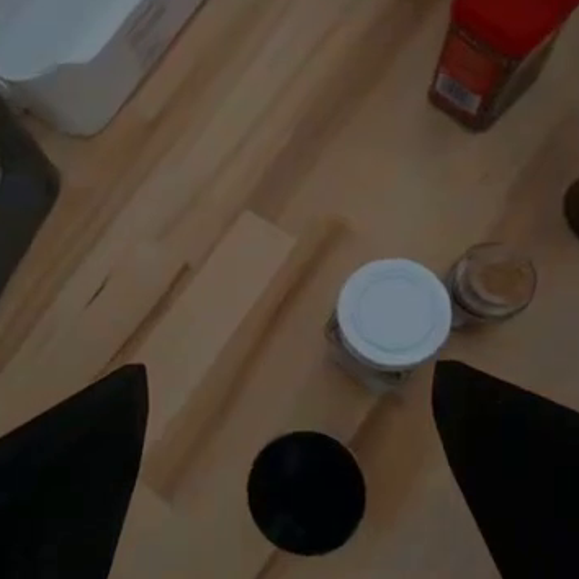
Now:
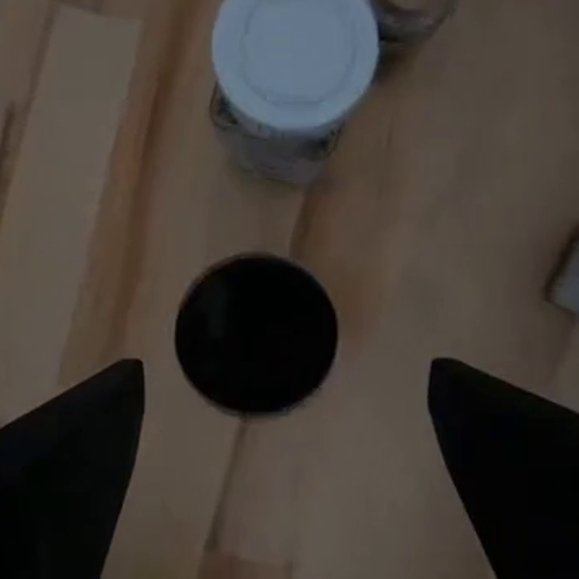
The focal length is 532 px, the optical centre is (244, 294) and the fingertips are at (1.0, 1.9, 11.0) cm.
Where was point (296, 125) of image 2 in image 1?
[379, 359]
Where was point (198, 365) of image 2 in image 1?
[260, 500]
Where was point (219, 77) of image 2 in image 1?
[337, 313]
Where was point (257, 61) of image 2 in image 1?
[365, 312]
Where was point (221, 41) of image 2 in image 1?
[346, 296]
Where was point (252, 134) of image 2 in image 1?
[348, 352]
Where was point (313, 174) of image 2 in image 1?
[386, 390]
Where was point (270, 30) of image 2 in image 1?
[380, 296]
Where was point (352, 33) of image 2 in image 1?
[433, 317]
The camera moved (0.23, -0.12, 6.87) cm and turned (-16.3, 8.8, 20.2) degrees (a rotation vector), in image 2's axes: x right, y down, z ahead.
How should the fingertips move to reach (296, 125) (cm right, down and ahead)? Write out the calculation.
Match in image 1: (379, 359)
Lens distortion: small
Without the rotation = (379, 359) rotated by (16.3, -8.8, -20.2) degrees = (285, 174)
Parallax in y = 174 - 125 = 49 px
Pixels from centre = 174 - 294 = -120 px
Depth = (focal length · move down - pixels from centre · move ahead) / parallax = (532 · (-0.12) - (-120) · 6.87) / 49 = (-63.84 - (-824.4)) / 49 = 760.56 / 49 = 15.5 cm
Right of the camera = (x - centre x) · depth / focal length = (296 - 244) · 15.5 / 532 = 1.5 cm
Down from the camera = (y - centre y) · depth / focal length = (125 - 294) · 15.5 / 532 = -4.9 cm
From the fingertips = (right, down, depth) - fingertips = (1.5, -4.9, 15.5) - (1.0, 1.9, 11.0) = (0.5, -6.8, 4.5) cm
Would closing now pinch that exact spot? no
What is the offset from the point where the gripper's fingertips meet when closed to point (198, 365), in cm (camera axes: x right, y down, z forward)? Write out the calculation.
Match in image 1: (260, 500)
Lens distortion: small
Without the rotation = (260, 500) rotated by (16.3, -8.8, -20.2) degrees = (221, 339)
Parallax in y = 339 - 365 = -26 px
Pixels from centre = 339 - 294 = 45 px
Depth = (focal length · move down - pixels from centre · move ahead) / parallax = (532 · (-0.12) - 45 · 6.87) / (-26) = (-63.84 - 309.15) / (-26) = -372.99 / (-26) = 14.3 cm
Right of the camera = (x - centre x) · depth / focal length = (198 - 244) · 14.3 / 532 = -1.2 cm
Down from the camera = (y - centre y) · depth / focal length = (365 - 294) · 14.3 / 532 = 1.9 cm
From the fingertips = (right, down, depth) - fingertips = (-1.2, 1.9, 14.3) - (1.0, 1.9, 11.0) = (-2.2, 0.0, 3.3) cm
Would closing now pinch that exact spot? no
